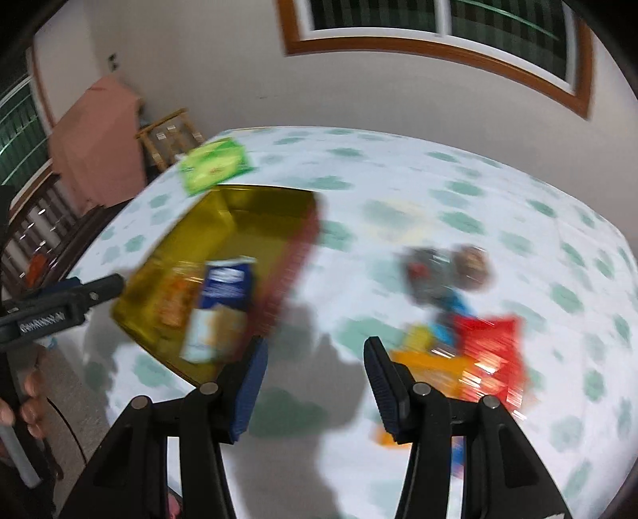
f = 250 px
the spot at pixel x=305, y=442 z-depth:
0.164 m
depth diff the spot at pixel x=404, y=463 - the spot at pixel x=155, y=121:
-1.336 m
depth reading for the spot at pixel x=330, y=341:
0.217 m
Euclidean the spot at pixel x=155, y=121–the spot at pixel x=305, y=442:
2.408 m
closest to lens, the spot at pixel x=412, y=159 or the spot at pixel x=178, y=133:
The spot at pixel x=412, y=159
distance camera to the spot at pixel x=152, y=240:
0.348 m
